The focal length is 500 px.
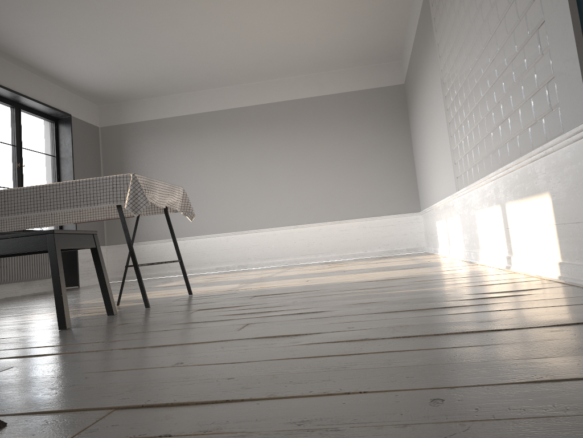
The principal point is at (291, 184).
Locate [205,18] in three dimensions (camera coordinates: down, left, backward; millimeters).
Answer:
(-1934, 1007, -5879)

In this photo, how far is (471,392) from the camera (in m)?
0.81

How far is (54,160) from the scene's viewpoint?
25.0 ft

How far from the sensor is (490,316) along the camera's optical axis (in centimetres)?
151

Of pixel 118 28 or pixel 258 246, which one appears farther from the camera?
pixel 258 246

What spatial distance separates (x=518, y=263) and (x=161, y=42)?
5.13 metres

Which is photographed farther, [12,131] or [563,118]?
[12,131]

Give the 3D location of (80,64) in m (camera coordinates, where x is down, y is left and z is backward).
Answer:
(-1.63, 2.86, -6.82)

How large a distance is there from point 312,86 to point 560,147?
20.6 ft

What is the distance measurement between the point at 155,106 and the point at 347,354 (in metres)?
7.90

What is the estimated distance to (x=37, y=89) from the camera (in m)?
7.04

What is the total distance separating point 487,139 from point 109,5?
13.7 feet

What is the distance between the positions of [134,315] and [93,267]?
584 centimetres

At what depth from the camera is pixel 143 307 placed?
302cm

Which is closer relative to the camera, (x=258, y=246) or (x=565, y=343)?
(x=565, y=343)

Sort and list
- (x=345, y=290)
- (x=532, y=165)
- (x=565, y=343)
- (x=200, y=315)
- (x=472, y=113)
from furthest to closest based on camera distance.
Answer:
1. (x=472, y=113)
2. (x=345, y=290)
3. (x=532, y=165)
4. (x=200, y=315)
5. (x=565, y=343)

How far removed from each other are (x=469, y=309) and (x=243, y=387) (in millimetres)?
976

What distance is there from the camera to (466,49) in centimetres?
345

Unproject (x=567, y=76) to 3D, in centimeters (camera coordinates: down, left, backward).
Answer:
(-41, -104, -190)

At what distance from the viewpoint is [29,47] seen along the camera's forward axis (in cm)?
617

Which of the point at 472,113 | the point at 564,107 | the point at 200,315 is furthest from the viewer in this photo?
the point at 472,113

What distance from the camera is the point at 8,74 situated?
6480 millimetres

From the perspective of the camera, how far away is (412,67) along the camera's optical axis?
6660 mm
